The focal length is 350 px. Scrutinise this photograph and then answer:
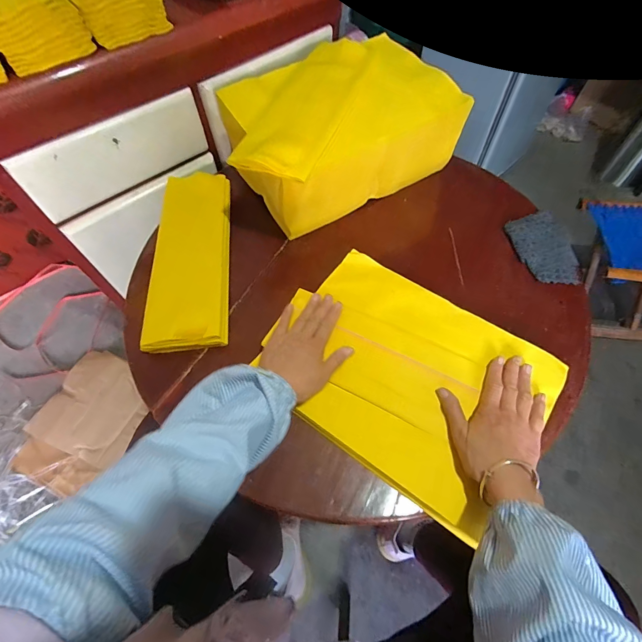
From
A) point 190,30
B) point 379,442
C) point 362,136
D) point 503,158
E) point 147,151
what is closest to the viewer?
point 379,442

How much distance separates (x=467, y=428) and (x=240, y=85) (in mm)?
676

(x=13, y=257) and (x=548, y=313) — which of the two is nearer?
(x=548, y=313)

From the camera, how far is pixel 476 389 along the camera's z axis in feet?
1.538

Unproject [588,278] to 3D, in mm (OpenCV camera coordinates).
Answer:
(793, -126, 1045)

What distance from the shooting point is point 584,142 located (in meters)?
1.661

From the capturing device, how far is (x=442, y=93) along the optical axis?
1.931 feet

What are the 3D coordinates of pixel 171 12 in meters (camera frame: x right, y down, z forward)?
(-0.243, -0.499, 0.571)

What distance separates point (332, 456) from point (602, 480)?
0.928m

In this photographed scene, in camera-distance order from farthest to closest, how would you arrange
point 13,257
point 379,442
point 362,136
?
point 13,257 → point 362,136 → point 379,442

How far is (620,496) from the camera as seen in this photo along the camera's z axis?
0.910 metres

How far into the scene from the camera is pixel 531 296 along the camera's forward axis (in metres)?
0.588

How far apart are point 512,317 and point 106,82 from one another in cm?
77.2

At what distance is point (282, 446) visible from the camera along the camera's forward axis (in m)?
0.451

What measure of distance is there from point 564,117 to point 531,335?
1.560 metres

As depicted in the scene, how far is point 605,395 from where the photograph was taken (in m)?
1.158

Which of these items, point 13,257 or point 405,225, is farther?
point 13,257

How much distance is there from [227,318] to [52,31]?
46.4 centimetres

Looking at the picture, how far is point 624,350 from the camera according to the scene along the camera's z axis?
120.2 centimetres

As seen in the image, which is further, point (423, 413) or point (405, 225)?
point (405, 225)

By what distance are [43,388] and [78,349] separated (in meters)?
0.141

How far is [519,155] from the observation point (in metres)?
1.392

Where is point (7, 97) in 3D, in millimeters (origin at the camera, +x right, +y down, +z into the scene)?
(-448, -320, 504)
